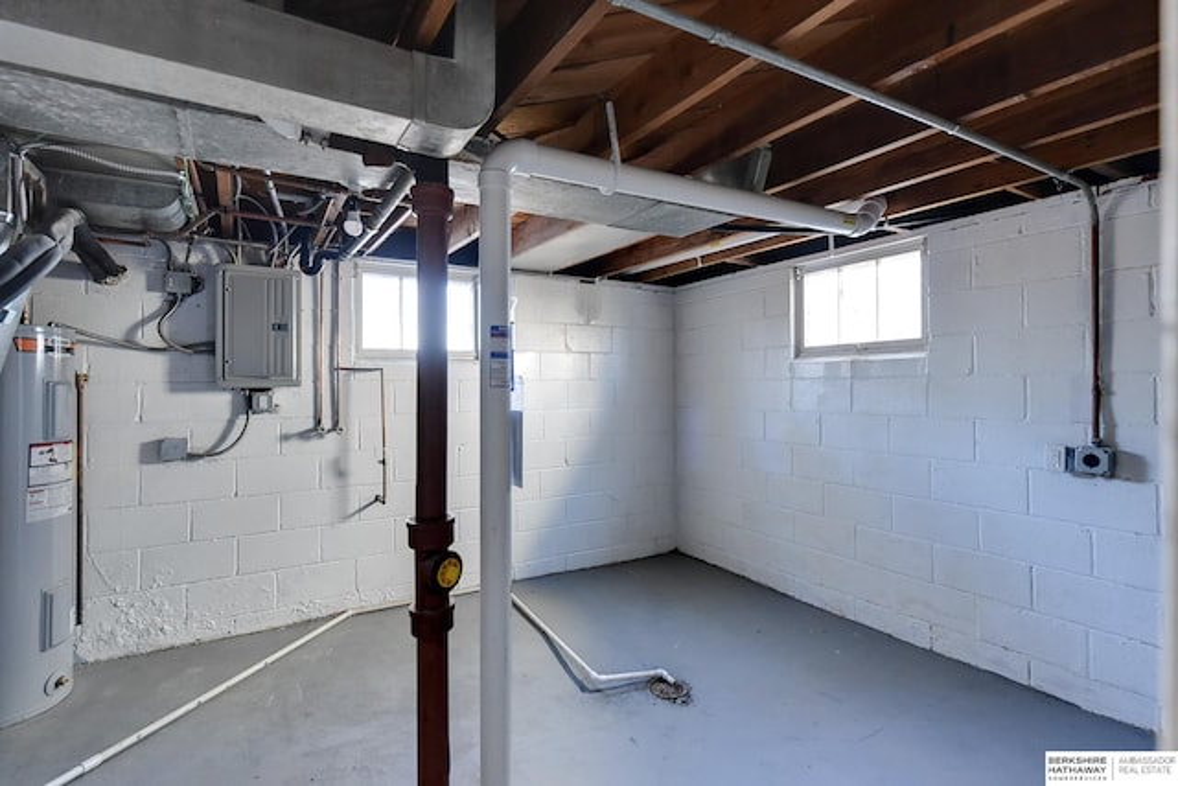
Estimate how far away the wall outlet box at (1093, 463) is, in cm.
231.2
